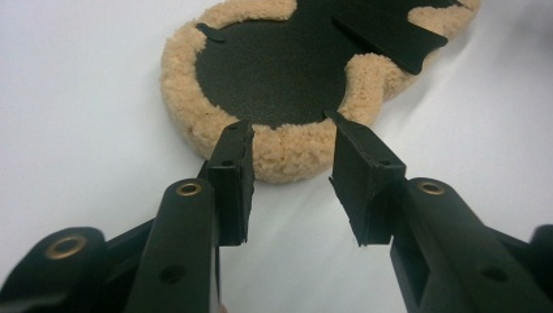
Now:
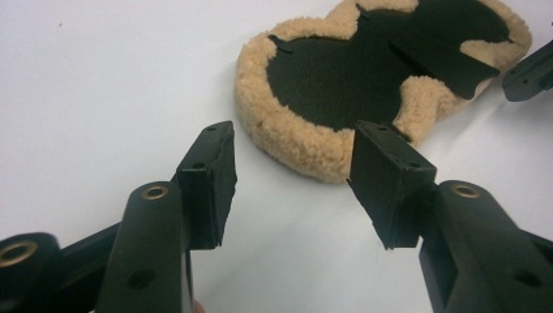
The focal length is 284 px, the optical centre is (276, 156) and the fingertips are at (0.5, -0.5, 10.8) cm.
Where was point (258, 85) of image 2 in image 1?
[185, 85]
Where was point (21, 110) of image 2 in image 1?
out of view
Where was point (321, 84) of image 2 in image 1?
[258, 74]
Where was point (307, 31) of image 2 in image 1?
[239, 15]
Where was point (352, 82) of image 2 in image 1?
[292, 69]
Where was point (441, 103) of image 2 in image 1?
[389, 81]
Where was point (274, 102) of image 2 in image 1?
[204, 103]
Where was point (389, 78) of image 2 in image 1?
[333, 59]
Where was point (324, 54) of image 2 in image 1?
[260, 39]
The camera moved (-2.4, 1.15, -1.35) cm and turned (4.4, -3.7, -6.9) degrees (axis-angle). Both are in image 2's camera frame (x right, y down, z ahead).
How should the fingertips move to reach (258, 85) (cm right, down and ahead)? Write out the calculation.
Same point in image 1: (185, 85)
Lens distortion: small
With the camera's turn undone = (185, 85) rotated by (-4.4, 3.7, 6.9) degrees = (214, 100)
Disparity in x = 214 - 258 = -44 px
Pixels from centre = 214 - 276 = -62 px
Depth = (focal length · move right - pixels from centre · move ahead) / disparity = (284 · (-2.4) - (-62) · (-1.35)) / (-44) = (-681.6 - 83.7) / (-44) = -765.3 / (-44) = 17.4 cm
Right of the camera = (x - centre x) · depth / focal length = (258 - 276) · 17.4 / 284 = -1.1 cm
Down from the camera = (y - centre y) · depth / focal length = (85 - 156) · 17.4 / 284 = -4.3 cm
Offset = (right, down, depth) - fingertips = (-1.1, -4.3, 17.4) - (0.5, -0.5, 10.8) = (-1.6, -3.8, 6.6) cm
Between the fingers? no
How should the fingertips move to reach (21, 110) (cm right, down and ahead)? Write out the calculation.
Same point in image 1: out of view, so can't triangulate
Depth ≈ 16.9 cm
Right of the camera = (x - centre x) · depth / focal length = (21 - 276) · 16.9 / 284 = -15.2 cm
Down from the camera = (y - centre y) · depth / focal length = (110 - 156) · 16.9 / 284 = -2.7 cm
Offset = (right, down, depth) - fingertips = (-15.2, -2.7, 16.9) - (0.5, -0.5, 10.8) = (-15.7, -2.2, 6.1) cm
Between the fingers? no
